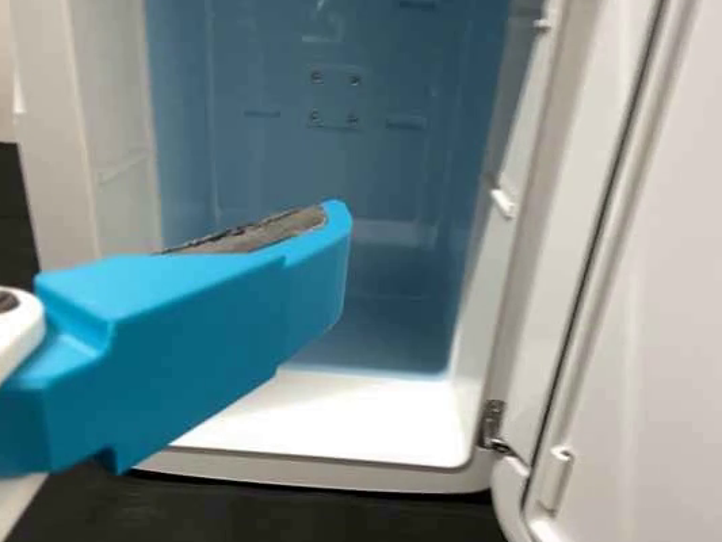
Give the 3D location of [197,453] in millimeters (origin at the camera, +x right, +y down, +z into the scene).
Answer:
(-100, 112, 359)

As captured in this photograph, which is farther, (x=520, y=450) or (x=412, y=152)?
(x=412, y=152)

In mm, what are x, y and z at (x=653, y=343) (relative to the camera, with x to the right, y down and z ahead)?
(118, 29, 242)

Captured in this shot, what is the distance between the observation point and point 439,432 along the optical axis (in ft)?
1.256

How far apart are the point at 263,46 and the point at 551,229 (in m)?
0.283

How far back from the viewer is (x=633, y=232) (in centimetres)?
24.6

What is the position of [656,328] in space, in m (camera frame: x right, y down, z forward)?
(0.118, 0.023, 0.240)

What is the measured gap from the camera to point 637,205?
0.243m

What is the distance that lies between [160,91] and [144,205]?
0.246 feet

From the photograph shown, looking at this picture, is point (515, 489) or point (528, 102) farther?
point (515, 489)

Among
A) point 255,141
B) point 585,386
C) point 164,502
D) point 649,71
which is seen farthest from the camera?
point 255,141

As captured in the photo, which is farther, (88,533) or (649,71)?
(88,533)

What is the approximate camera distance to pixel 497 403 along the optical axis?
1.099 feet

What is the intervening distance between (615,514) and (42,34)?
0.343m

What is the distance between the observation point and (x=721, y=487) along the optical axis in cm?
22.0

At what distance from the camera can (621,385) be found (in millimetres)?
258

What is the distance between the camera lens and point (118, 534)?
0.333 metres

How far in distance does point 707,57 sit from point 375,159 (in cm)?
30.3

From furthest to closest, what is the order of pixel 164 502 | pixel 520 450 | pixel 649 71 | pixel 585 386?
pixel 164 502 > pixel 520 450 > pixel 585 386 > pixel 649 71

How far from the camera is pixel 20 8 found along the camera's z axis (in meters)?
0.272

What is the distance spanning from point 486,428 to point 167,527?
193 millimetres

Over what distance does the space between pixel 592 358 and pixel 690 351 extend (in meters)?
0.049

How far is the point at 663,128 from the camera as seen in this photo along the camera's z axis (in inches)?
9.02
